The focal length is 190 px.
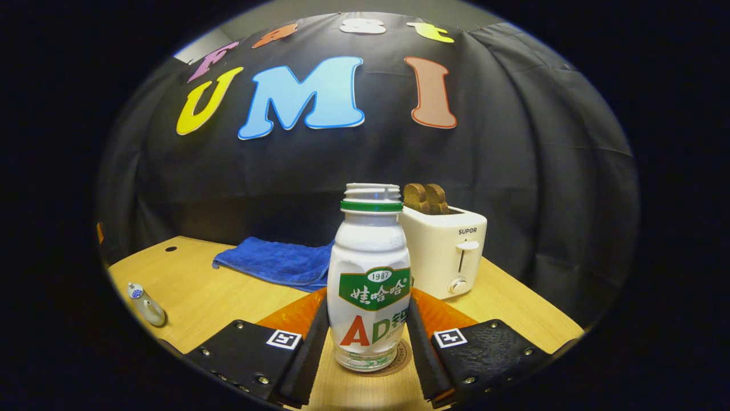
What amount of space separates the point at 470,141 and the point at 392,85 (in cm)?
27.9

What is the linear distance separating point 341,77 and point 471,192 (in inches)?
20.05

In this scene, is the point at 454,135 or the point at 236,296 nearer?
the point at 236,296

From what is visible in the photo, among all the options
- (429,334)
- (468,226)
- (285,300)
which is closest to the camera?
(429,334)

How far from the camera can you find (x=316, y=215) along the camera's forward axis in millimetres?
439

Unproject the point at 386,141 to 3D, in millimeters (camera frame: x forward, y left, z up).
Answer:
(407, -50, 186)

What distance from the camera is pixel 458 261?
234mm

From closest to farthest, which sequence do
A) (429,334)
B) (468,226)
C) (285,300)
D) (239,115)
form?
(429,334)
(468,226)
(285,300)
(239,115)

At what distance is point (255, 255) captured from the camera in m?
0.372

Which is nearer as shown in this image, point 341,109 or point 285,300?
point 285,300

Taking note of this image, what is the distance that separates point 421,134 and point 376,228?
415 mm

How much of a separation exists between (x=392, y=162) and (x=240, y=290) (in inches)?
18.36

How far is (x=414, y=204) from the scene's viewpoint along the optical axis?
1.059 ft

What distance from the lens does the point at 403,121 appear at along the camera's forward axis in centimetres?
40.0

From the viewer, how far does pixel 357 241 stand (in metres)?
0.094

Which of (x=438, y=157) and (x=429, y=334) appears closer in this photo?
(x=429, y=334)

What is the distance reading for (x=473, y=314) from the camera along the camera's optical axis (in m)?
0.209

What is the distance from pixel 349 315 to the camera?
9.2 centimetres

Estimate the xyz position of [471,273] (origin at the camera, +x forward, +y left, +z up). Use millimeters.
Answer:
(246, -172, -117)

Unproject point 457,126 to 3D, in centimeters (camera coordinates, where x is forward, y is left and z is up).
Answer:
(41.6, -25.5, 26.6)

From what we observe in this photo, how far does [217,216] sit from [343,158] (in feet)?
1.438

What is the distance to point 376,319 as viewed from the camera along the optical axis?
3.56 inches

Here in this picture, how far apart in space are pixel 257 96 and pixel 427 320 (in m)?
0.610
